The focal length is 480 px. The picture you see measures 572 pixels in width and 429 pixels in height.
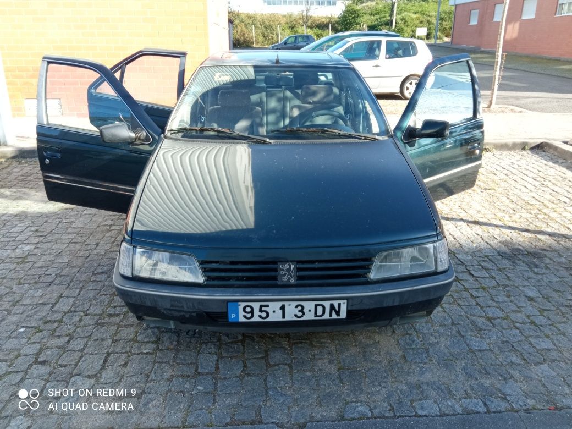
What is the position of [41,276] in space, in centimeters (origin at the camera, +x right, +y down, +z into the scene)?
(-200, 51, 390)

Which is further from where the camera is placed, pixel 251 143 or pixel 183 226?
pixel 251 143

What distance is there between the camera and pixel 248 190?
283 centimetres

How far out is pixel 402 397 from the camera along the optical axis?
2625 mm

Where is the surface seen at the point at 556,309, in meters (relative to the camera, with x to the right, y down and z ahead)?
(1.95, 0.68, 3.45)

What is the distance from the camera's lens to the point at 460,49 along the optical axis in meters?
34.6

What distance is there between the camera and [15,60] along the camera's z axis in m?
9.29

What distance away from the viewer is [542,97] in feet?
44.2

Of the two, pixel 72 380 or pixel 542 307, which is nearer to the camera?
pixel 72 380

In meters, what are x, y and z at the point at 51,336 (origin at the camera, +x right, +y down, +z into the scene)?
(-1.53, 0.80, 3.12)

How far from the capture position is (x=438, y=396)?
2629 mm

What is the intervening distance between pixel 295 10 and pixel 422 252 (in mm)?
62075

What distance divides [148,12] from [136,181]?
6.43m

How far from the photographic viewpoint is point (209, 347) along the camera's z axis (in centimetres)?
303

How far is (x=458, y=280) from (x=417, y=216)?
1446 millimetres

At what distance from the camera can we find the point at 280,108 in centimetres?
371

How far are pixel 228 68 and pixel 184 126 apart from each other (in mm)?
715

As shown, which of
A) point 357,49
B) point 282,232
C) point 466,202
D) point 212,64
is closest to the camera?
point 282,232

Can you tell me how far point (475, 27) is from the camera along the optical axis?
36125 millimetres

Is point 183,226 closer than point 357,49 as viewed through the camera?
Yes

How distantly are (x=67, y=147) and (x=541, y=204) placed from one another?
5.00 meters

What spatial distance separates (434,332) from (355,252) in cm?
111

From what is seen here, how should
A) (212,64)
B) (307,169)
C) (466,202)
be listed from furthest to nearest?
(466,202)
(212,64)
(307,169)
